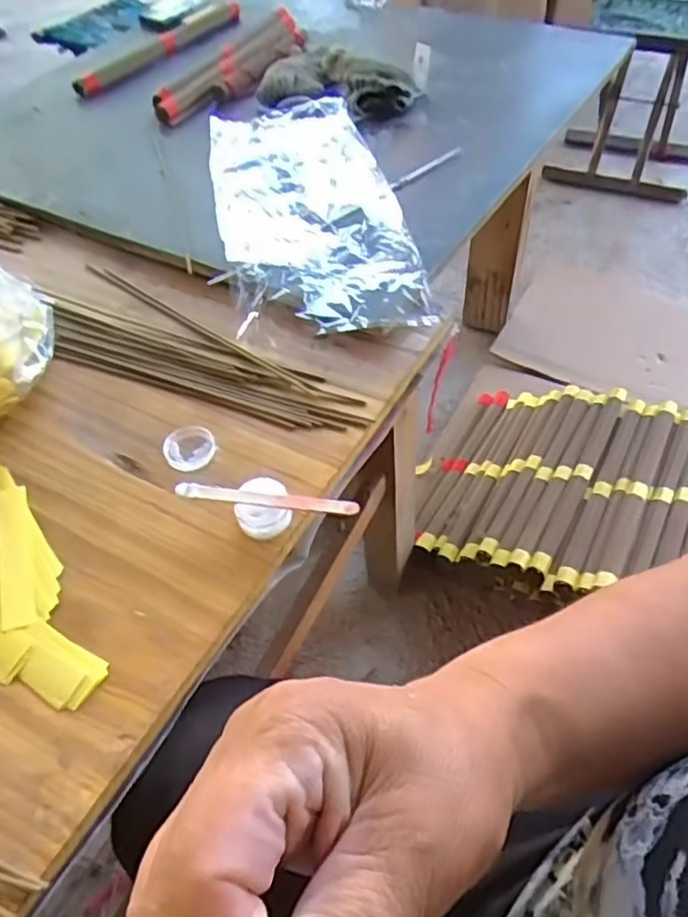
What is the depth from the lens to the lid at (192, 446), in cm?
51.9
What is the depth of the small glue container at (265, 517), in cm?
46.7
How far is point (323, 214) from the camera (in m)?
0.68
